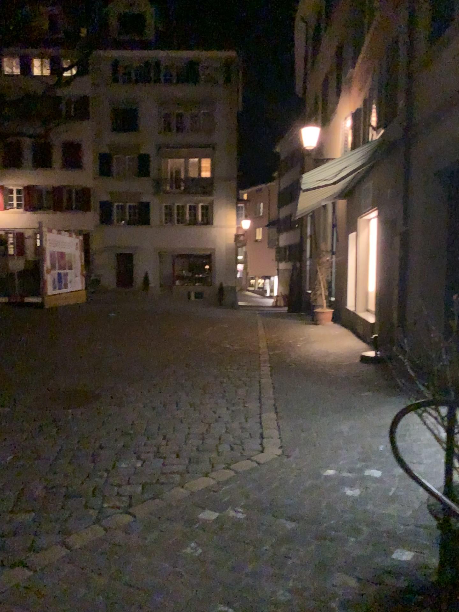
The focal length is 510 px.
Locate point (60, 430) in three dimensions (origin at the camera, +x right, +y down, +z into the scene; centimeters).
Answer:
(-143, 111, 427)

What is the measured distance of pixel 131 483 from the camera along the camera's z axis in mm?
3305

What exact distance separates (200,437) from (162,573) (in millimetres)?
1771

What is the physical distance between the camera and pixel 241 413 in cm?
472

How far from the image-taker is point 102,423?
175 inches

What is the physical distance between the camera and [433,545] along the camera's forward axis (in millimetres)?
2475

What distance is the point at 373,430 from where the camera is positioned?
13.6 ft

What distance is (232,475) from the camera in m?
3.39

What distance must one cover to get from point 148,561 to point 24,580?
1.87 feet

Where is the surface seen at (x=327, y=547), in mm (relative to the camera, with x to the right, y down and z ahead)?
(494, 1239, 2521)

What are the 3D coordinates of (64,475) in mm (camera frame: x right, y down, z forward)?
(-1116, 1201, 3439)

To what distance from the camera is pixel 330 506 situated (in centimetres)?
291

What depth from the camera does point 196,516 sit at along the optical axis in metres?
2.86

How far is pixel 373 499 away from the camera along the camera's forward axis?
117 inches
